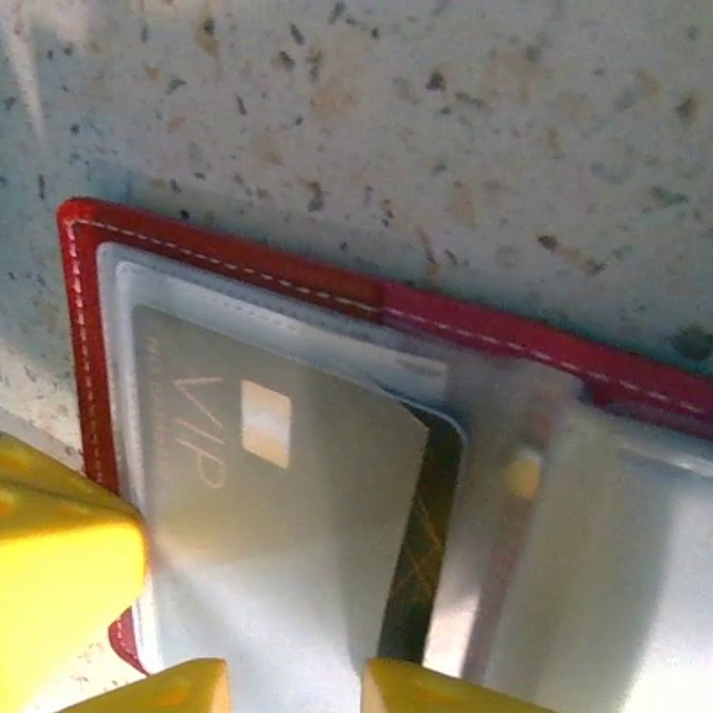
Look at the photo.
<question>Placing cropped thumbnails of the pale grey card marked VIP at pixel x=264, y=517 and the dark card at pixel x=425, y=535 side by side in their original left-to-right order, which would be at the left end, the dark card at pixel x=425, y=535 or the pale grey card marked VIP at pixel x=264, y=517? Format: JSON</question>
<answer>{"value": "the pale grey card marked VIP"}</answer>
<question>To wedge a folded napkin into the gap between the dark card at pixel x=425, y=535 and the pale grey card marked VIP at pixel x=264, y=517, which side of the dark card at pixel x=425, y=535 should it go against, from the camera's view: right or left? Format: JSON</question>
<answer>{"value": "left"}</answer>
